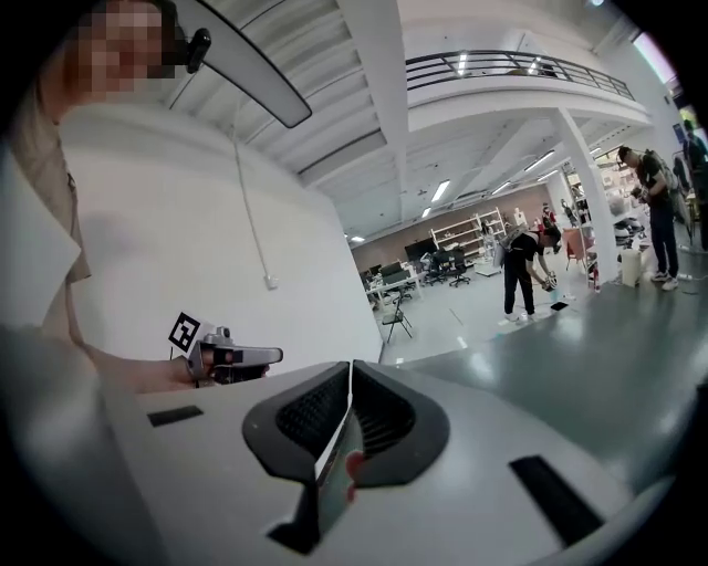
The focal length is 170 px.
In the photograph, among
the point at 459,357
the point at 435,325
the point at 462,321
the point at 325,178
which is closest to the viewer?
the point at 459,357

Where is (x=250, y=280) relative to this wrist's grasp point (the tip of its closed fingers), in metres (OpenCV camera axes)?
(-0.583, -0.054, 0.767)

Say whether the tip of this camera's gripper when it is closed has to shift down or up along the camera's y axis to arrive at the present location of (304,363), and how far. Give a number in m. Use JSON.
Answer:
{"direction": "down", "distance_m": 0.512}

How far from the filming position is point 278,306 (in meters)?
1.012

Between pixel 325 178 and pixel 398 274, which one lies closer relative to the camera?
pixel 325 178

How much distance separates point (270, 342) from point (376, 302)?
4.457 metres

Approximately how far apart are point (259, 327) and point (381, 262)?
4768 mm

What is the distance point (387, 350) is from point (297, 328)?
211.6 centimetres

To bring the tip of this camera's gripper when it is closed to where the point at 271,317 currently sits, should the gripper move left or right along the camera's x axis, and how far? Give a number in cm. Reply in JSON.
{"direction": "left", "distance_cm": 48.3}

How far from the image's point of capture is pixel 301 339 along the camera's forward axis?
110.3 cm

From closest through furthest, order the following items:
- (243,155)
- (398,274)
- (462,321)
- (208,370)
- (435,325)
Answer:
1. (208,370)
2. (243,155)
3. (462,321)
4. (435,325)
5. (398,274)

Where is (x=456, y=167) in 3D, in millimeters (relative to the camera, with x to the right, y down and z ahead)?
(2210, -2428, 2846)

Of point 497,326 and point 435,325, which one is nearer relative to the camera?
point 497,326

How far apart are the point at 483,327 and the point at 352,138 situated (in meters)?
3.181

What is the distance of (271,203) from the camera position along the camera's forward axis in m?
1.235

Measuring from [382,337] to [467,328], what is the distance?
5.069 ft

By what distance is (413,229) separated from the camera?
5003mm

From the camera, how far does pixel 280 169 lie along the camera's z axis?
4.921 ft

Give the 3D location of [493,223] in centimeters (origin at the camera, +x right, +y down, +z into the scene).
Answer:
(468.4, -188.9, 444.3)

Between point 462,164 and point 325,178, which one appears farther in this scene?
point 462,164

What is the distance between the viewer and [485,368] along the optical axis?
117.6 cm

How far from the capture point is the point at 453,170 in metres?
2.979

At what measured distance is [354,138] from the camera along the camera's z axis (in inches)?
60.27

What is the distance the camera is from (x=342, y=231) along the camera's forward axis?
9.261 ft

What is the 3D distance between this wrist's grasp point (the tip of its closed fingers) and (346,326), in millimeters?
1784

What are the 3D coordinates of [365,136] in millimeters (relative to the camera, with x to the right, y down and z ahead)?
(139, -1624, 1537)

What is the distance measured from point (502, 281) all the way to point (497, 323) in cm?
214.6
